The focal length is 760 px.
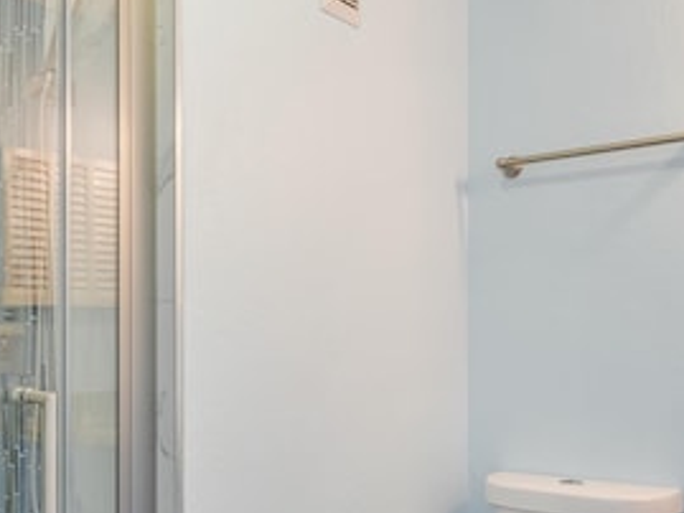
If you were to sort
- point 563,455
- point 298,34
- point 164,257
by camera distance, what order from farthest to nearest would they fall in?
point 563,455 → point 298,34 → point 164,257

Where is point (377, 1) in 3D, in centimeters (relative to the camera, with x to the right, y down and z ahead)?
(7, -57, 186)

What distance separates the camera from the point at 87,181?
4.50 feet

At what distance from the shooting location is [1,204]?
4.86 ft

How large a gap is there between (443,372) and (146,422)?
91 centimetres

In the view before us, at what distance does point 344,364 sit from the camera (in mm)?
1659

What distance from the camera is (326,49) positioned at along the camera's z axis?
5.53ft

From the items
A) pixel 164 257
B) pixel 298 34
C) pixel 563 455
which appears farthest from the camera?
pixel 563 455

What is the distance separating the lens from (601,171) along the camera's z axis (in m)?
1.95

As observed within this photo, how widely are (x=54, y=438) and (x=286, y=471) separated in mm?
451

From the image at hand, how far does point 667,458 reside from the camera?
1780 mm

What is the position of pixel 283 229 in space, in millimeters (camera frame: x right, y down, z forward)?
(-121, -47, 1529)

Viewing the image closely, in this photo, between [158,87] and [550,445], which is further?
[550,445]

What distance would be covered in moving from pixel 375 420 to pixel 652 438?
65 centimetres

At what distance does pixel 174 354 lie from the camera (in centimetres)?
131

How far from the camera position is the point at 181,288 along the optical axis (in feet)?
4.35

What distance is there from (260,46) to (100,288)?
1.83ft

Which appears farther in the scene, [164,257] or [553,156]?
[553,156]

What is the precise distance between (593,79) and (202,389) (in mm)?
1267

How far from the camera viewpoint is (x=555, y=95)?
2.04 metres

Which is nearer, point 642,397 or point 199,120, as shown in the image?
point 199,120

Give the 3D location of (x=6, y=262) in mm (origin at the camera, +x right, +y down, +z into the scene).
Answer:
(-660, 15, 1456)

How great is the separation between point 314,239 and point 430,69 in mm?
676
